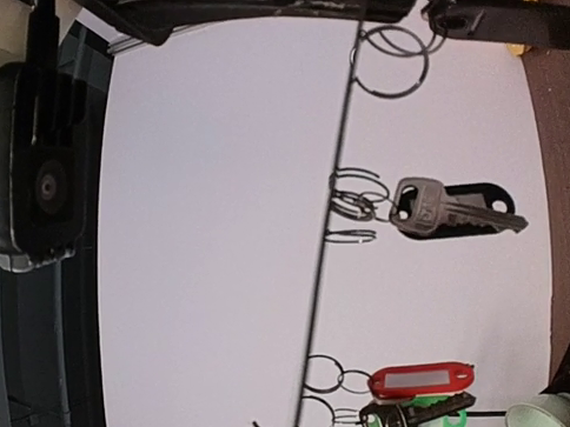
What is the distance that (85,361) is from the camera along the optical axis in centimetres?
262.1

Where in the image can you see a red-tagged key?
[421, 380]

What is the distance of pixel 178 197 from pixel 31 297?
2261 mm

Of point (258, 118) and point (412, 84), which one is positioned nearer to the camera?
point (412, 84)

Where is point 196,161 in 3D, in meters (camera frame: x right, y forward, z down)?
(-0.183, 0.804, -0.109)

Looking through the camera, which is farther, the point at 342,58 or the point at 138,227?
the point at 138,227

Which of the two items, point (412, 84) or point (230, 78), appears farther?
point (230, 78)

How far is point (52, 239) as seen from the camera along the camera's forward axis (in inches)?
3.42

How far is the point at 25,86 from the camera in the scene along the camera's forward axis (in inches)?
2.92

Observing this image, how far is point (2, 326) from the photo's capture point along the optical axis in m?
2.071

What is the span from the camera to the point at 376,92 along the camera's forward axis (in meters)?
0.704

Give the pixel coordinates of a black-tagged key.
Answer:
(450, 209)

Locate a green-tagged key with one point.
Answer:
(415, 421)

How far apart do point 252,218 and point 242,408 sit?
1.221 feet

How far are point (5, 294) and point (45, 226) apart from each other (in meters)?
2.774

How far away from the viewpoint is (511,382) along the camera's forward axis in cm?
55.4

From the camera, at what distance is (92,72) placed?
258.9cm

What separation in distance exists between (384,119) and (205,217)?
0.392m

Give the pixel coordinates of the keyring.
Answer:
(353, 237)

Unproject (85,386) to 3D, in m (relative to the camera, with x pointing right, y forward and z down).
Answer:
(-1.541, 2.574, 1.307)

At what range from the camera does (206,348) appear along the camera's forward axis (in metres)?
0.740
